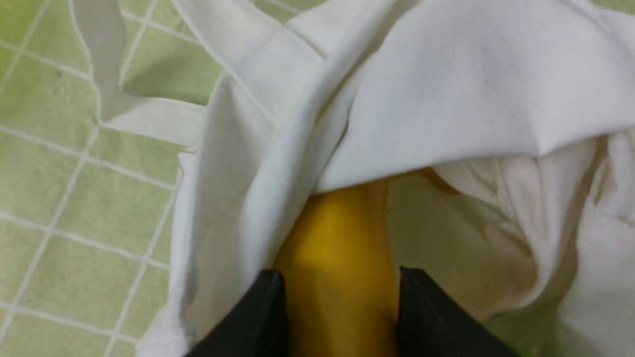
> Of point x=11, y=262 and the yellow-orange fruit, which sits deeper in the scene? Reply in plain English. If it isn't there, say 'None'.
Point x=11, y=262 is the more distant one.
